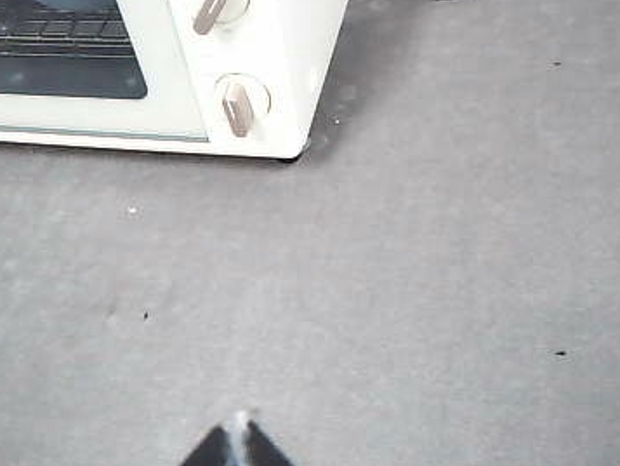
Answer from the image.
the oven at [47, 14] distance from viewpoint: 0.482 meters
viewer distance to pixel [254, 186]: 0.555 meters
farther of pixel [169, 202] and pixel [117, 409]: Pixel [169, 202]
